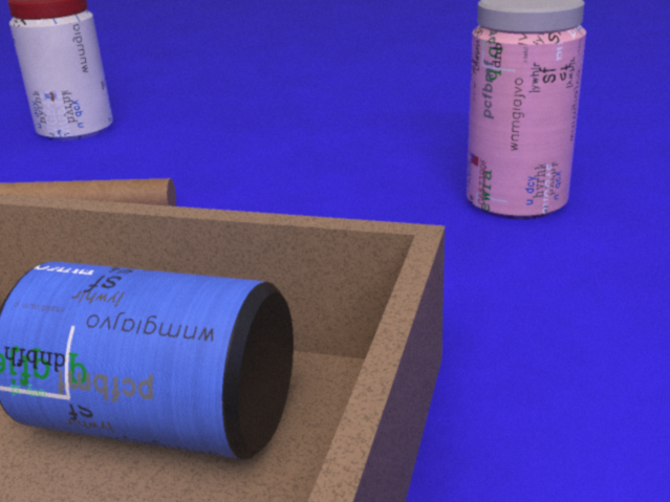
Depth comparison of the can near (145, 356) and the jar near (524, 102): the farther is the jar.
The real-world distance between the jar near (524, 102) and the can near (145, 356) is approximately 30 centimeters.
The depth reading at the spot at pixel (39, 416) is 32 centimeters.
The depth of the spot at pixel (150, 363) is 30 centimeters.
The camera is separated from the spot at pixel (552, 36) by 47 centimeters.
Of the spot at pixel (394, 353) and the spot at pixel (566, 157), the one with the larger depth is the spot at pixel (566, 157).
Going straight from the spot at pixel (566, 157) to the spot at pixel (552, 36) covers 8 centimeters.
